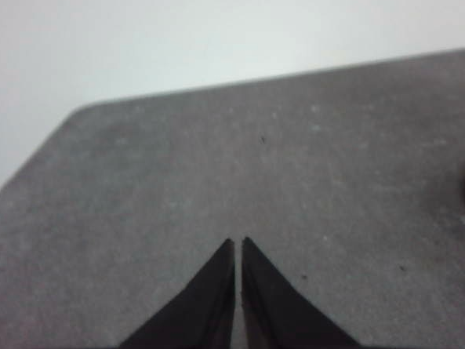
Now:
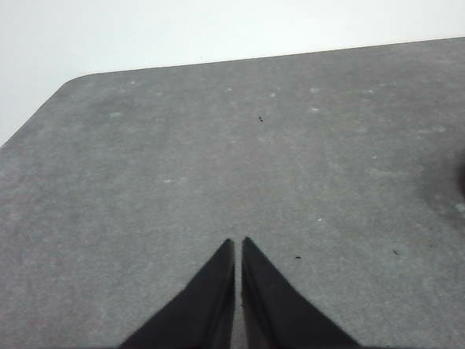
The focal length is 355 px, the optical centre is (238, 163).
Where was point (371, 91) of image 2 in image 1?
[371, 107]
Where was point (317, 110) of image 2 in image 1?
[319, 128]
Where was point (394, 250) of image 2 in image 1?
[400, 266]
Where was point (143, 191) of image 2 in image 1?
[149, 216]
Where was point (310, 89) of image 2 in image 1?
[311, 108]
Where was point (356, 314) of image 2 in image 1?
[365, 334]
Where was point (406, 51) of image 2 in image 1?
[404, 65]
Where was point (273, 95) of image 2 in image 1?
[274, 115]
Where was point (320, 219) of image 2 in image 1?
[325, 237]
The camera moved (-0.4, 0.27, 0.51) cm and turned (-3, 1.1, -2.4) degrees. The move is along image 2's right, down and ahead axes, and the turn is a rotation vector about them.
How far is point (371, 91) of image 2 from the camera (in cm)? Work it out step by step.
In image 1: (371, 107)
Lens distortion: small
Corrected for the turn = (371, 107) rotated by (3, -1.1, 2.4) degrees = (367, 94)
Parallax in x = 367 − 371 = -4 px, too small to triangulate
Depth ≈ 52.5 cm
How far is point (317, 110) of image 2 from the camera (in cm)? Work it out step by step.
In image 1: (319, 128)
Lens distortion: small
Corrected for the turn = (319, 128) rotated by (3, -1.1, 2.4) degrees = (314, 113)
Parallax in x = 314 − 317 = -3 px, too small to triangulate
Depth ≈ 48.8 cm
